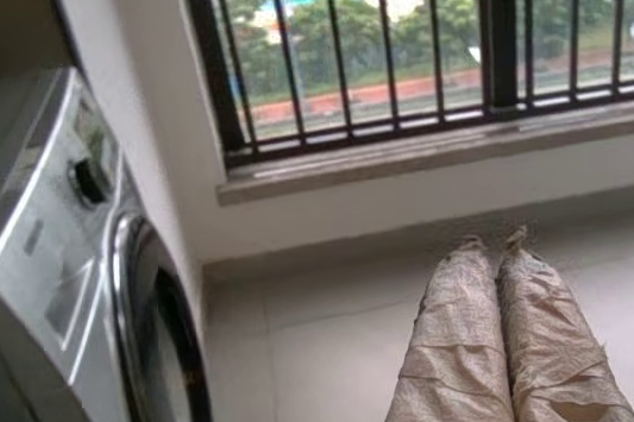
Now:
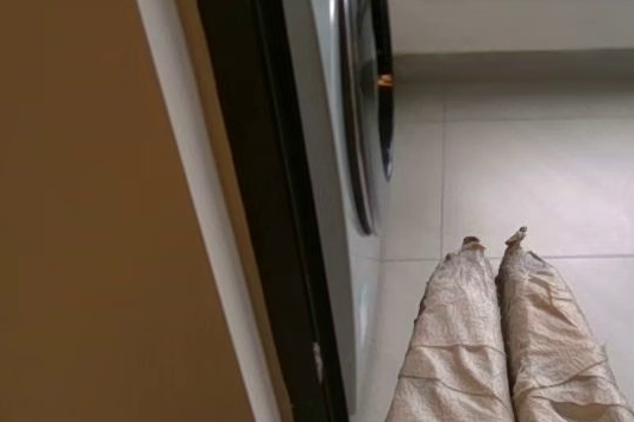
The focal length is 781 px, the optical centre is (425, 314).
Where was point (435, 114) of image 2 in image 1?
[258, 324]
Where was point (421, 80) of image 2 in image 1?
[237, 283]
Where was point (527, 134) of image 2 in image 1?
[353, 333]
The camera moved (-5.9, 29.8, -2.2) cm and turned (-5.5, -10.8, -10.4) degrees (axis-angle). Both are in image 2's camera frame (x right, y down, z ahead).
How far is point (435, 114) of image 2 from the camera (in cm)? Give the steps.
In image 1: (258, 324)
Lens distortion: small
Corrected for the turn = (258, 324) rotated by (5.5, 10.8, 10.4) degrees = (414, 233)
Shift in y = 233 - 114 = 119 px
Pixels from centre = 233 - 314 = -81 px
Depth = (focal length * move down - pixels from centre * move ahead) / shift = (781 * 29.8 - (-81) * (-2.2)) / 119 = (23273.8 - 178.2) / 119 = 23095.6 / 119 = 194.1 cm
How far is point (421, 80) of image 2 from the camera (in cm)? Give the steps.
In image 1: (237, 283)
Lens distortion: small
Corrected for the turn = (237, 283) rotated by (5.5, 10.8, 10.4) degrees = (401, 190)
Shift in y = 190 - 80 = 110 px
Pixels from centre = 190 - 314 = -124 px
Depth = (focal length * move down - pixels from centre * move ahead) / shift = (781 * 29.8 - (-124) * (-2.2)) / 110 = (23273.8 - 272.8) / 110 = 23001 / 110 = 209.1 cm
